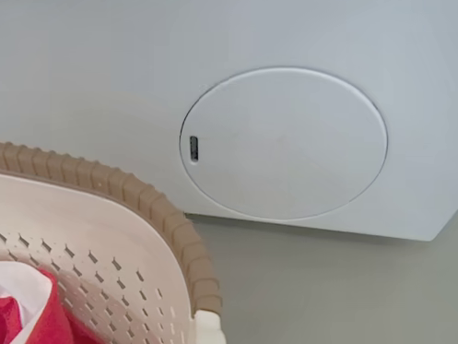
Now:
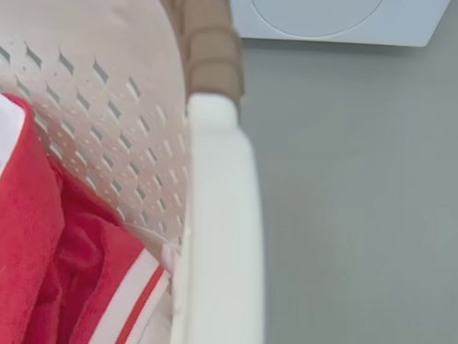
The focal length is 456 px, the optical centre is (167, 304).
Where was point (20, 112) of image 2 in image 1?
[49, 281]
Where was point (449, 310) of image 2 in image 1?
out of view
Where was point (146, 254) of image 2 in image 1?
out of view
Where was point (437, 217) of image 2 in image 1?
out of view
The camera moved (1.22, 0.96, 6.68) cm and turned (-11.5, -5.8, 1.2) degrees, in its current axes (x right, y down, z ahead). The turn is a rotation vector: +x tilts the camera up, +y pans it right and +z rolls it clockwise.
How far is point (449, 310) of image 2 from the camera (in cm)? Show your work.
In image 1: out of view, so can't triangulate
Depth by eye ≈ 20.8 cm
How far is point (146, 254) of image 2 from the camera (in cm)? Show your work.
In image 1: out of view, so can't triangulate
Depth by eye ≈ 16.7 cm
